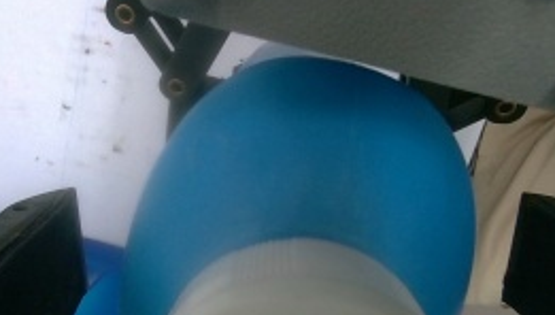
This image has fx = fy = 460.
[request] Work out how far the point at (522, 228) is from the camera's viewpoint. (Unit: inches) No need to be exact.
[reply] About 4 in
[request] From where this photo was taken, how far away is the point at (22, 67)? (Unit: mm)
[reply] About 348 mm
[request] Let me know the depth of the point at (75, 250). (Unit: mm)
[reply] About 107 mm
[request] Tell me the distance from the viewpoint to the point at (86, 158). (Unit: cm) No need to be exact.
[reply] About 36 cm
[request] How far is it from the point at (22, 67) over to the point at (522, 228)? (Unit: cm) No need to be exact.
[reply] About 36 cm
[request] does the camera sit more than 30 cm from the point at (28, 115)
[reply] Yes
